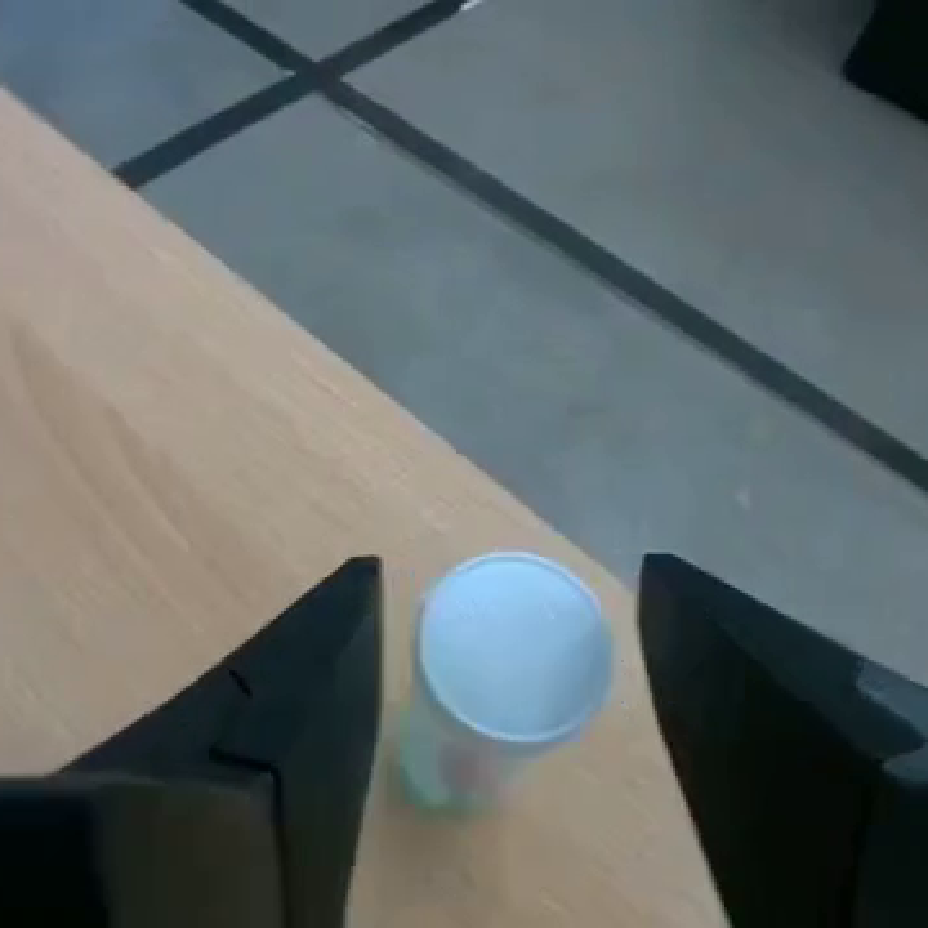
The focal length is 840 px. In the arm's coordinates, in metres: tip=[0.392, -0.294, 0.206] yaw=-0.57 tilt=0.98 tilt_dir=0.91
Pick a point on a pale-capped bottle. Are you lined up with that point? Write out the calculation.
Pale-capped bottle: at (509, 653)
Going straight down, the gripper lands at: (528, 606)
Offset right in the image ~ -0.003 m
Offset up in the image ~ -0.007 m
Image right, in the arm's axes = (cos(yaw), sin(yaw)) = (cos(-0.57), sin(-0.57)) = (0.842, -0.540)
Image up, in the arm's axes = (-sin(yaw), cos(yaw)) = (0.540, 0.842)
Move = offset right * image right + offset up * image up = -0.003 * (0.842, -0.540) + (-0.007) * (0.540, 0.842) = (-0.006, -0.004) m
Goal = tip + move = (0.392, -0.294) + (-0.006, -0.004) = (0.386, -0.298) m
Distance to move = sqrt((-0.006)**2 + (-0.004)**2) = 0.007 m
Lined up (within 0.02 m)? 0.007 < 0.02, so yes
